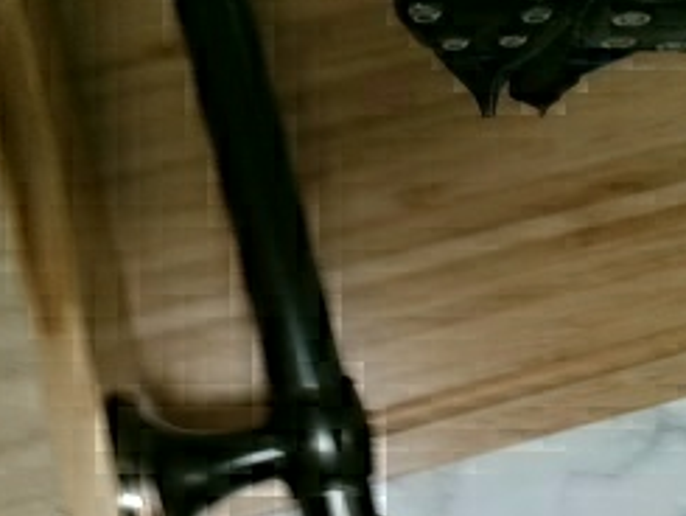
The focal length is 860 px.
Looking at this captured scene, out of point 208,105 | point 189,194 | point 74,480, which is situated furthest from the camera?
point 189,194

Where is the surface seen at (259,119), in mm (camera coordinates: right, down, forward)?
(-24, -40, 248)

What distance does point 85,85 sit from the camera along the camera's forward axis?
0.305 metres

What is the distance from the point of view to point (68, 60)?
304 mm

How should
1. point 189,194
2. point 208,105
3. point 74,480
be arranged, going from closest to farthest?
1. point 74,480
2. point 208,105
3. point 189,194

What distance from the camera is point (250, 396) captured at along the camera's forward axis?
0.298m

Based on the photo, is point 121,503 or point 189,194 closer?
point 121,503

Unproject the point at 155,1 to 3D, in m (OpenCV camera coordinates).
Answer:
(-0.067, -0.092, 0.310)

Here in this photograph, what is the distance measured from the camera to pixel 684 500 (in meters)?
0.323

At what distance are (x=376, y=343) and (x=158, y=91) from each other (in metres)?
0.118

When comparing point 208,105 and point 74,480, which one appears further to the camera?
point 208,105

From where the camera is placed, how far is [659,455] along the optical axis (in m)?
0.324

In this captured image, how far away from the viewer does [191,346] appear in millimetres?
298

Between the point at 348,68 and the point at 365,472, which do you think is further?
the point at 348,68

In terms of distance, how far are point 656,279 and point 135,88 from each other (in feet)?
0.652

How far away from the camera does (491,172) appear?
0.313m

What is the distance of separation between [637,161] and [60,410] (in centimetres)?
22.0

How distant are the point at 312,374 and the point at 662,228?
0.153 m

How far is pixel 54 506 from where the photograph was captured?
280 millimetres

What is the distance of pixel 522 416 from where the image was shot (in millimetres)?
304

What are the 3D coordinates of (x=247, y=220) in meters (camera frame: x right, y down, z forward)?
(-0.027, -0.011, 0.245)

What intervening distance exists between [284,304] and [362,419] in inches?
1.53
